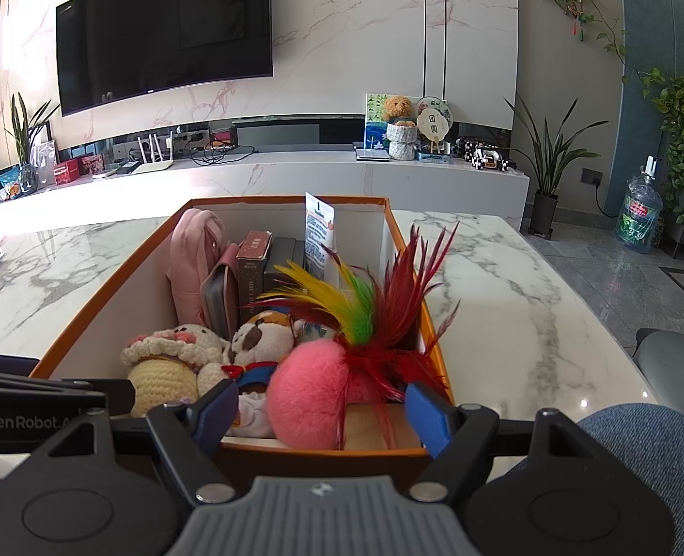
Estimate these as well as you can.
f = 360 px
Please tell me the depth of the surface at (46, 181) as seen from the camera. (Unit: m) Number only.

1.6

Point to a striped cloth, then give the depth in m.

not found

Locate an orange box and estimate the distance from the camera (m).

(108, 288), 0.2 m

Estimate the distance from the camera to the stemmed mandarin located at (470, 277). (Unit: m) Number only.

not in the image

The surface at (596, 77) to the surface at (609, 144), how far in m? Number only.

0.4

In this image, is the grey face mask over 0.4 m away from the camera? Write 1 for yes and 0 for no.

not in the image

